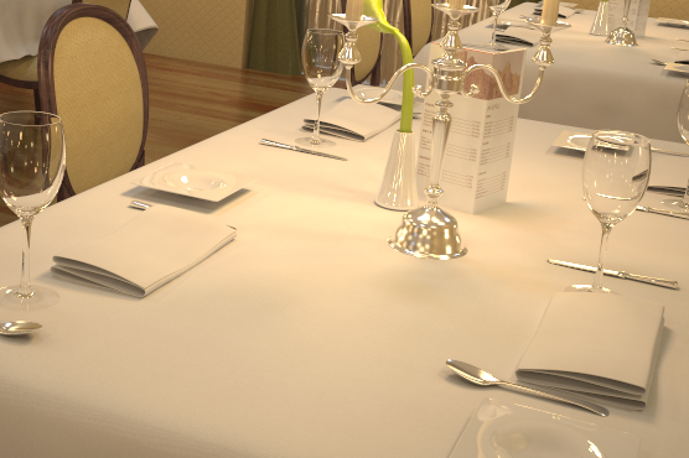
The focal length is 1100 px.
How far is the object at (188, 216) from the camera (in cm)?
170.0
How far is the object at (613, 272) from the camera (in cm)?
160.4
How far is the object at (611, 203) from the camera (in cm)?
148.8
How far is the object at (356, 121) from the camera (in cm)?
240.9
